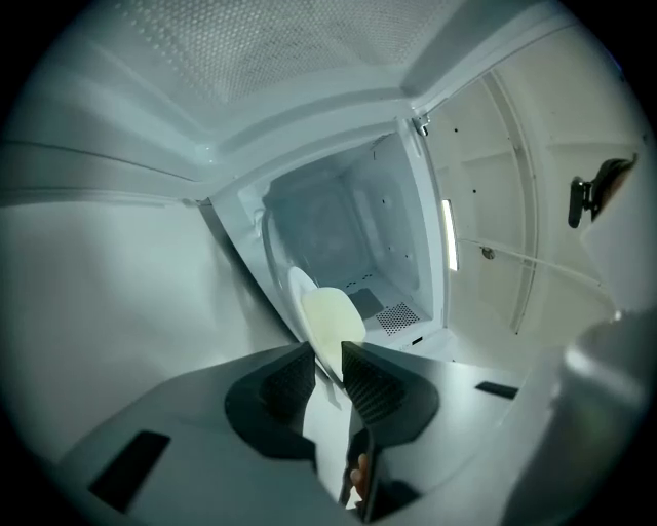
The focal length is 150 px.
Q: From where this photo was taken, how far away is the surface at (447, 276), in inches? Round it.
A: 8 inches
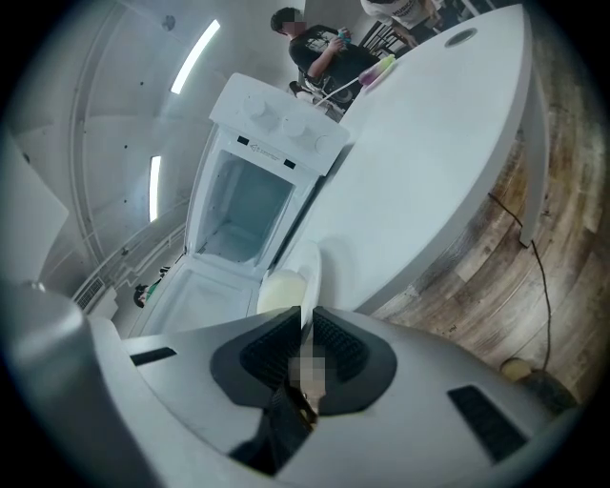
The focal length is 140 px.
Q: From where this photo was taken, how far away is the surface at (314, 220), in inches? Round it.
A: 11 inches
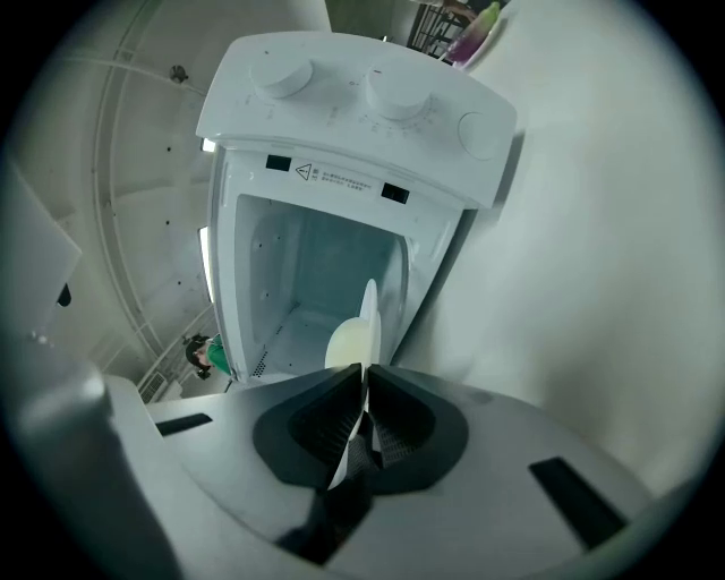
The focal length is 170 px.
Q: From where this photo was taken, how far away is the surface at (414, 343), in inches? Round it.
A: 8 inches
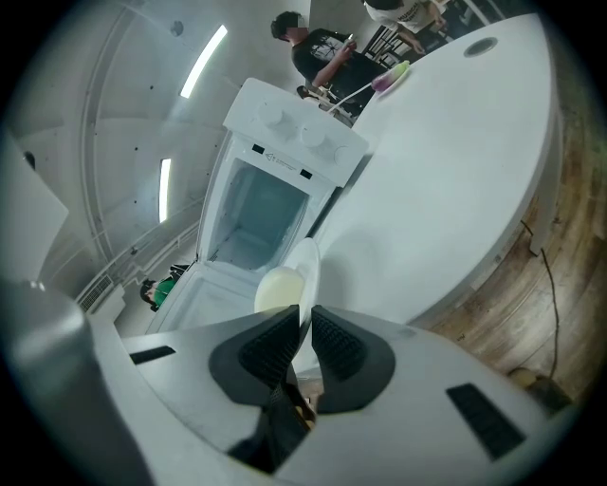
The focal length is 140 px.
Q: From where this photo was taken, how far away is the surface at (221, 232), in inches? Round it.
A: 16 inches
